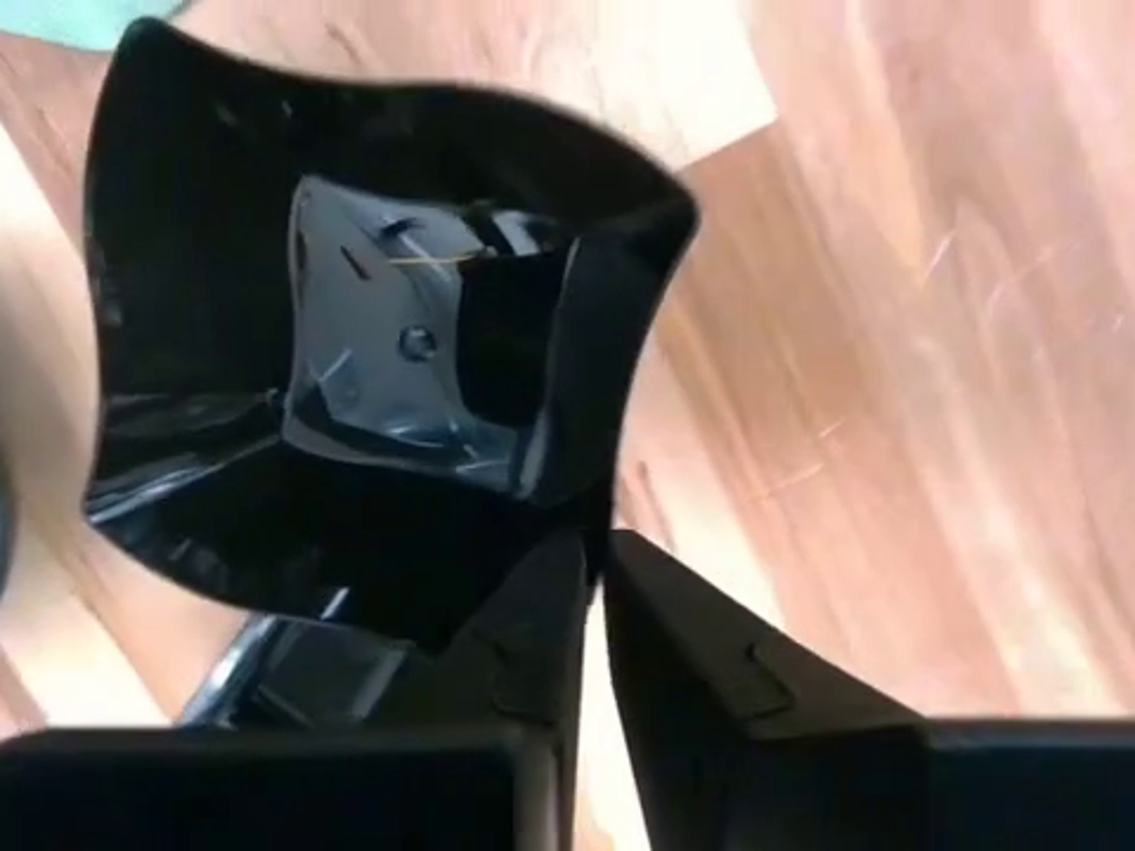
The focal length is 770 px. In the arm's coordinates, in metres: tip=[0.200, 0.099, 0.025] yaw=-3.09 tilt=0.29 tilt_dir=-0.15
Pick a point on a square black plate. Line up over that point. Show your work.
Square black plate: at (348, 355)
Going straight down, the gripper lands at: (642, 469)
Gap right in the picture ≈ -0.047 m
Gap up in the picture ≈ 0.022 m
Picture right, in the arm's axes = (cos(yaw), sin(yaw)) = (cos(-3.09), sin(-3.09)) = (-0.999, -0.052)
Picture up, in the arm's axes = (-sin(yaw), cos(yaw)) = (0.052, -0.999)
Move = gap right × picture right + gap up × picture up = -0.047 × (-0.999, -0.052) + 0.022 × (0.052, -0.999) = (0.048, -0.020) m
Target = tip + move = (0.200, 0.099) + (0.048, -0.020) = (0.248, 0.079) m
Length of the move = √(0.048² + (-0.020)²) = 0.052 m
Lined up to begin with (within 0.02 m)? 0.052 ≥ 0.02, so no
